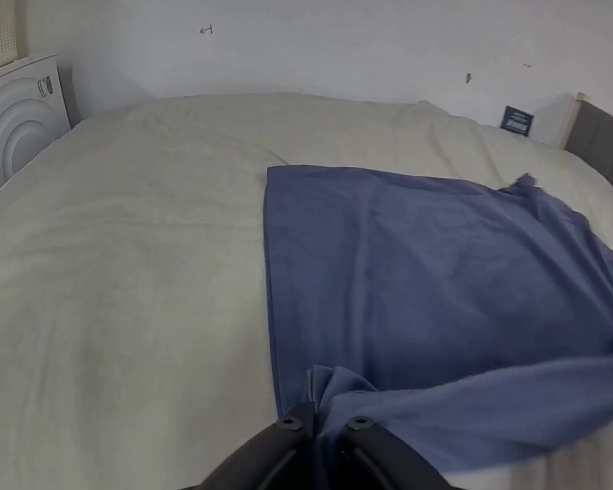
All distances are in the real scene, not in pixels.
Euclidean distance the spot at <412, 214> to the spot at <248, 476>: 0.333 metres
Euclidean distance the spot at <438, 209> to the spot at <149, 123>: 0.666 metres
Euclidean distance the spot at <344, 80> to the spot at <310, 176>: 0.760 metres
range to the spot at <344, 80>: 0.928 metres
distance camera to the spot at <310, 176>: 0.384 metres
